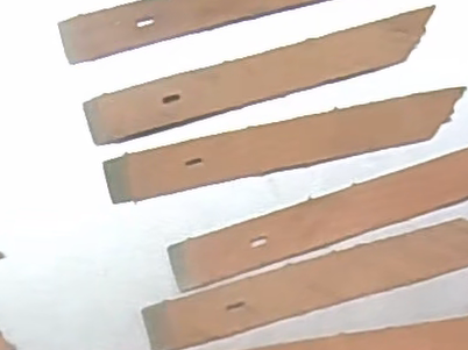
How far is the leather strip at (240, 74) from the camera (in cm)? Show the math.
Endpoints: (87, 125), (424, 32)
Actual size ≈ 12.3 cm
Size in the image = √((424 - 87)² + (125 - 32)²) = 350 px
Focal length ≈ 780 px
Depth = focal length × actual size / size in the image = 780 × 12.3 / 350 = 27.4 cm
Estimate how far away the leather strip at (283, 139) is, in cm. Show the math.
Endpoints: (105, 181), (454, 108)
Actual size ≈ 12.4 cm
Size in the image = √((454 - 105)² + (181 - 108)²) = 357 px
Depth = focal length × actual size / size in the image = 780 × 12.4 / 357 = 27.1 cm
